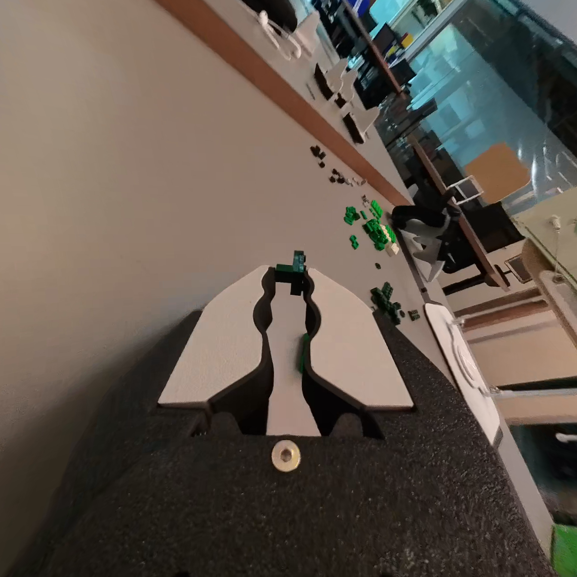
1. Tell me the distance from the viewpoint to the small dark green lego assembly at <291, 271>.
136 mm
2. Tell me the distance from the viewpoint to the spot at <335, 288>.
109 mm
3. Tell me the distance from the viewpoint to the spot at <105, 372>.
98 mm
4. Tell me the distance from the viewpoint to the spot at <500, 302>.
2006 mm
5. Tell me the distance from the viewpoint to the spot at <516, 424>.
2783 mm
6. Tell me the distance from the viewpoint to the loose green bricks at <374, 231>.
388 mm
